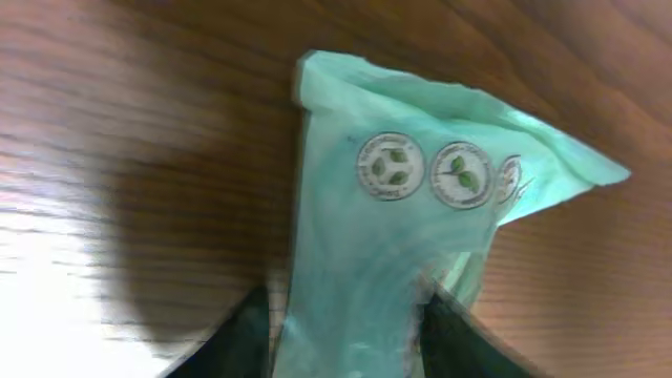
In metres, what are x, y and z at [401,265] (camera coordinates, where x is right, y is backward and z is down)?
(0.016, -0.079, 0.018)

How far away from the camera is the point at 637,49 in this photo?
5.70 inches

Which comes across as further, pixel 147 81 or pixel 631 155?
pixel 631 155

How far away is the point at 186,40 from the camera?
0.260 feet

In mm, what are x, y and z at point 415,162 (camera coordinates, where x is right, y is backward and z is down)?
(18, -76, -6)

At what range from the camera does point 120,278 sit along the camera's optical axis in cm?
8.3

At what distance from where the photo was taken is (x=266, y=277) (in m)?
0.10

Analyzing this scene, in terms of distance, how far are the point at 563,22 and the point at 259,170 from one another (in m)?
0.12

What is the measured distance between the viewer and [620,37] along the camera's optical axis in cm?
13.9

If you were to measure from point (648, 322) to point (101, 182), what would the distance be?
27.5 cm

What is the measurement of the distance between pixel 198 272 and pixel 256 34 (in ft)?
0.21

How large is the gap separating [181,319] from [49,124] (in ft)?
0.18

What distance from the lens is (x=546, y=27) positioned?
0.401ft

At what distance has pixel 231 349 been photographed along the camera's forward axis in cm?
6.3

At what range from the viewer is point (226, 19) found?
0.08 m

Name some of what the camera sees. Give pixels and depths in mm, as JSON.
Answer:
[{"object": "mint-green plastic packet", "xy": [389, 231], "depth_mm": 78}]

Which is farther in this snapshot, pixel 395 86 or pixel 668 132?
pixel 668 132
